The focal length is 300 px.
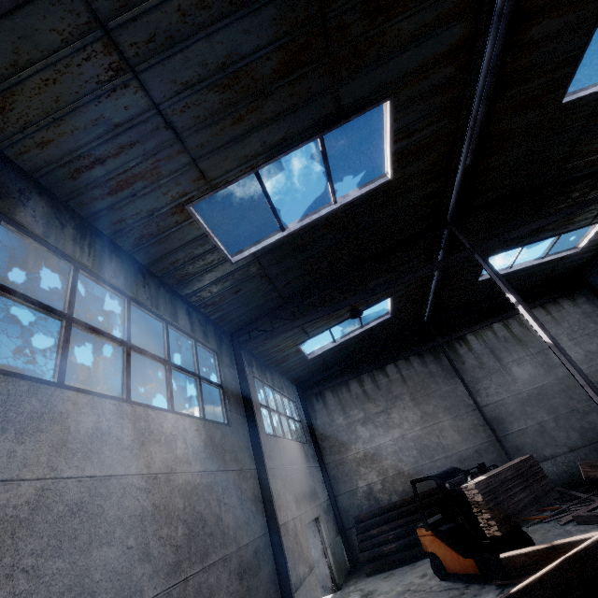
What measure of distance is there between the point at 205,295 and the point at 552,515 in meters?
13.1

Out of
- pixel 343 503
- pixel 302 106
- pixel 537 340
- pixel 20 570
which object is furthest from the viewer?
pixel 537 340

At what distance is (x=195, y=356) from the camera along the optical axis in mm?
7152

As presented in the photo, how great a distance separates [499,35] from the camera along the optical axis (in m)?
5.33

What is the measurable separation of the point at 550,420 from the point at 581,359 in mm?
3329

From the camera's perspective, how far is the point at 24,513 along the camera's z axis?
274cm

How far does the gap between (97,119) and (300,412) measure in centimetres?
1401

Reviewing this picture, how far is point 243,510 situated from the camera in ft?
20.7

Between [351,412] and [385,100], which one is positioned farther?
[351,412]

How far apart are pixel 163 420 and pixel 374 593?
29.7 ft

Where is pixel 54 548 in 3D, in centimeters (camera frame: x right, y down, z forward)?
(-233, 237, 285)

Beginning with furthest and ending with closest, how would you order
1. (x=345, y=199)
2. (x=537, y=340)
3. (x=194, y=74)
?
1. (x=537, y=340)
2. (x=345, y=199)
3. (x=194, y=74)

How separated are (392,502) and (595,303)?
13785 millimetres

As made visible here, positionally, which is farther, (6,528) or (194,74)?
(194,74)

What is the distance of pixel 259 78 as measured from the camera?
4613 mm

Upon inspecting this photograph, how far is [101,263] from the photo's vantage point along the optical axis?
16.9ft

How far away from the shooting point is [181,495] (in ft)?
15.6

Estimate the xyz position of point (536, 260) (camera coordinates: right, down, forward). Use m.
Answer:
(10.70, -1.74, 13.45)

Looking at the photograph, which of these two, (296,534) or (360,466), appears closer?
(296,534)

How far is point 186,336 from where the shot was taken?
282 inches

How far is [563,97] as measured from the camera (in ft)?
22.5

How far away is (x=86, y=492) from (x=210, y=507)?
2632 millimetres

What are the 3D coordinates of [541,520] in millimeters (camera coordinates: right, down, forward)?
(7913, 7242, 9758)
